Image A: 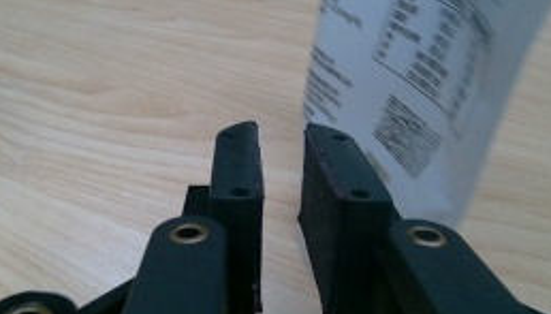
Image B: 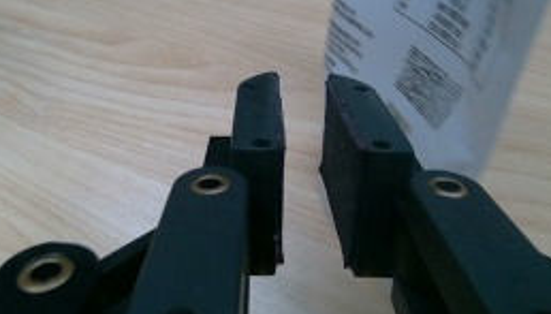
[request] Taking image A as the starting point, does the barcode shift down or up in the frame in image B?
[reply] up
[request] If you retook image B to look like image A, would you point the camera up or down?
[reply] up
